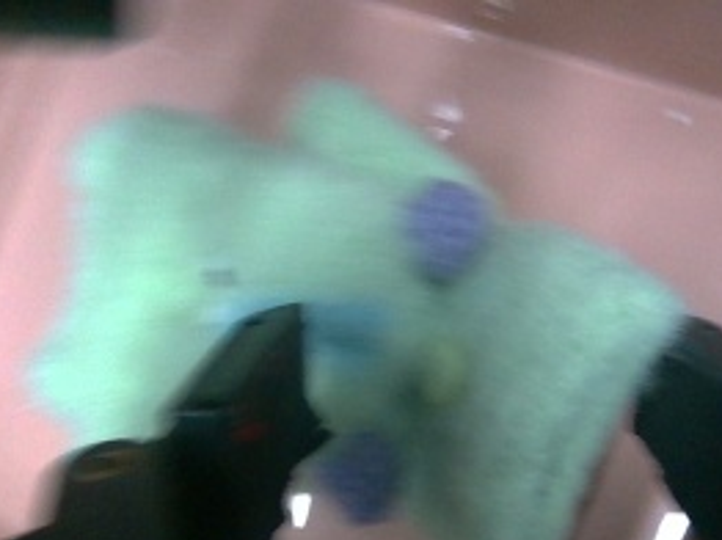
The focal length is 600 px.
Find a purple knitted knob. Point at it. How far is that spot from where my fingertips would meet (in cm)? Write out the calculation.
Where the fingertips would meet: pixel (469, 370), depth: about 11.4 cm
Purple knitted knob: pixel (450, 227), depth: about 10.1 cm
Ahead = object depth - fingertip depth = 10.1 - 11.4 = -1.3 cm
Right of the fingertips: about -0.4 cm
Down from the fingertips: about -2.5 cm
Straight-line distance = sqrt(ahead^2 + right^2 + down^2) = sqrt((-1.3)^2 + (-0.4)^2 + (-2.5)^2) = 2.8 cm
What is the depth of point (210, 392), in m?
0.07
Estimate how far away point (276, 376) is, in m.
0.08
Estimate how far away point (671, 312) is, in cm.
8.3
